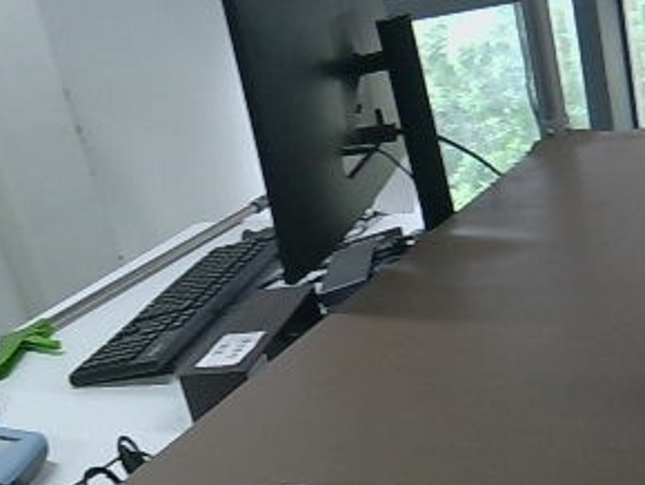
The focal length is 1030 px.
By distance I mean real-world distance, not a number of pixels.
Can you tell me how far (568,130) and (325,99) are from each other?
0.48 metres

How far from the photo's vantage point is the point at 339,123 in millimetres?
1186

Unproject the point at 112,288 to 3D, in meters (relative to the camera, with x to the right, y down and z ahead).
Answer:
(-0.331, 0.071, 1.619)

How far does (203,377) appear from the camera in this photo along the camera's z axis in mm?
1048

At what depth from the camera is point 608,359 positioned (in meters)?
0.80

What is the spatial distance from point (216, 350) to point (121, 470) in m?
0.17

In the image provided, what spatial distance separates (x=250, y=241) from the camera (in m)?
1.62

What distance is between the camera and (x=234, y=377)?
1.03 metres

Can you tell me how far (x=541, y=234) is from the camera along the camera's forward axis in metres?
1.10

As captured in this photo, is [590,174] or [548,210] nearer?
[548,210]

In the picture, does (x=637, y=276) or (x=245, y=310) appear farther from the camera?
(x=245, y=310)

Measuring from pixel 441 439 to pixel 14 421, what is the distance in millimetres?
659

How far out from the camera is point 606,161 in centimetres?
130.9

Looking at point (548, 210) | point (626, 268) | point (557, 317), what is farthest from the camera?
point (548, 210)

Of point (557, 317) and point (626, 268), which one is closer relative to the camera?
point (557, 317)

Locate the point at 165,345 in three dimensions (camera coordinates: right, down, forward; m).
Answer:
(-0.192, 0.126, 1.255)

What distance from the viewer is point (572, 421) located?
723 millimetres

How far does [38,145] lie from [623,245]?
1833 millimetres

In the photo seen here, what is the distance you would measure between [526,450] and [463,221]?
542 millimetres

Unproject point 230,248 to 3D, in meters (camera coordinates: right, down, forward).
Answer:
(-0.143, 0.009, 1.606)

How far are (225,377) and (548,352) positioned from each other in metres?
0.35

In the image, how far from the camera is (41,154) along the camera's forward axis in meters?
2.55

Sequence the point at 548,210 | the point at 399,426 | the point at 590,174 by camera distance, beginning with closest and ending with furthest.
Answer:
the point at 399,426, the point at 548,210, the point at 590,174
